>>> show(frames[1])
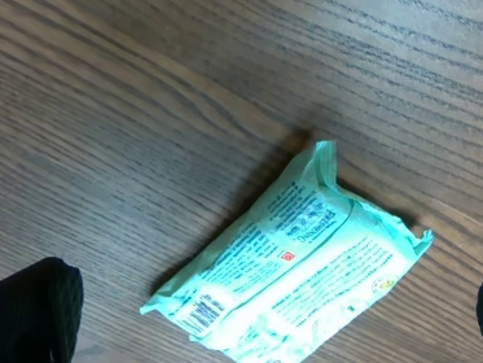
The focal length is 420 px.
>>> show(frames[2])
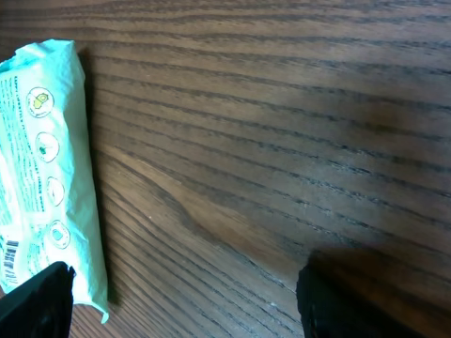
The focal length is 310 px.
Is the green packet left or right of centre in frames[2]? left
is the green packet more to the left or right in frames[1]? right
